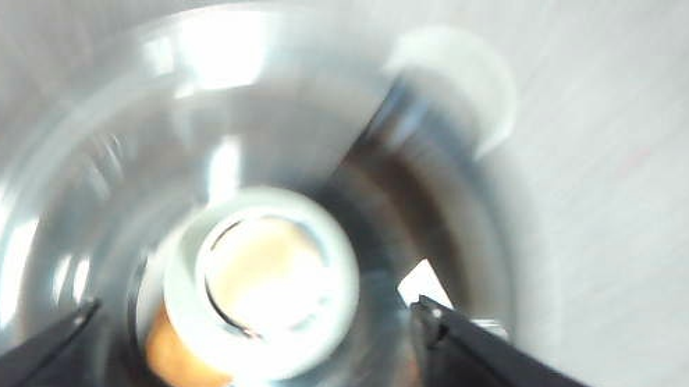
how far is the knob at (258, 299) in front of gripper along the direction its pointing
Roughly 0.080 m.
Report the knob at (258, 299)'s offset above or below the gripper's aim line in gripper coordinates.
0.043 m down.
